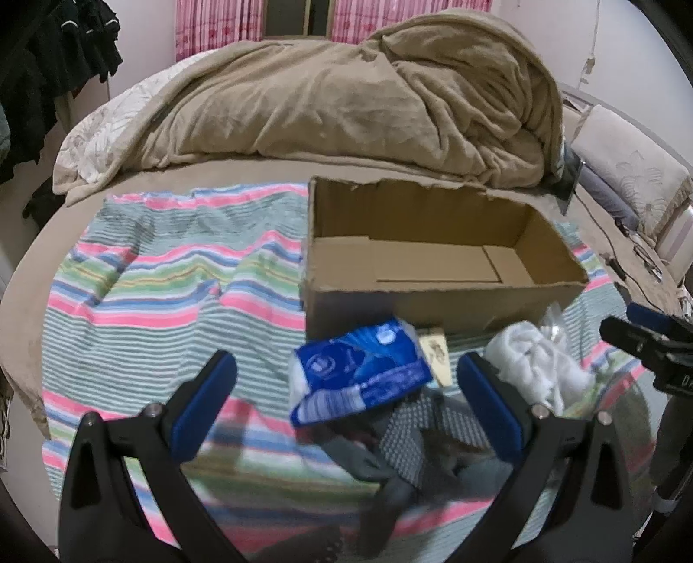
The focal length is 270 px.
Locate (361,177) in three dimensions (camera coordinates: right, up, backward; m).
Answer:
(0.028, 0.169, -0.415)

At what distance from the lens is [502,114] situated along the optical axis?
38.9 centimetres

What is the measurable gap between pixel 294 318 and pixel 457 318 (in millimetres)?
122

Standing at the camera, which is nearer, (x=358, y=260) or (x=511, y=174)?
(x=358, y=260)

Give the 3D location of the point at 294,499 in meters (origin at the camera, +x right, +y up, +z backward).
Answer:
(-0.027, -0.120, -0.107)

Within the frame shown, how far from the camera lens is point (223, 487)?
3.50 inches

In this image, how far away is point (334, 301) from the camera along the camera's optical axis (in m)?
0.14

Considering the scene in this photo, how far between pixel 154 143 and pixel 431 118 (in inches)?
20.84

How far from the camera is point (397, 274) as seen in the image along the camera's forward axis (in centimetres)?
24.0

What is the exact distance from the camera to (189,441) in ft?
0.20

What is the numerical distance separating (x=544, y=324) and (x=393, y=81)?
462 millimetres

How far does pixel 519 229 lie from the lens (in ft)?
0.87

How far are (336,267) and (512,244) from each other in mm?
221

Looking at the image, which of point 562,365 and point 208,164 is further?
point 208,164

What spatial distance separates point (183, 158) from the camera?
1.277 ft

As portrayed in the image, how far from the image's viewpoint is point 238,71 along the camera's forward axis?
412 mm

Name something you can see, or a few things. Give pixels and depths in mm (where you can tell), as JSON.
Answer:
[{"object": "heaped beige blanket", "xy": [347, 95], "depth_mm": 376}, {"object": "dotted grey glove", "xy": [412, 438], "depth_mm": 124}, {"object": "pillow", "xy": [624, 173]}, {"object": "empty open cardboard box", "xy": [433, 259], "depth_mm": 258}, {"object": "blue tissue pack", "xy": [360, 377], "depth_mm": 115}, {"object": "striped cloth", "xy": [165, 294], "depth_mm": 207}]

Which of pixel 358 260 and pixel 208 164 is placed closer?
pixel 358 260
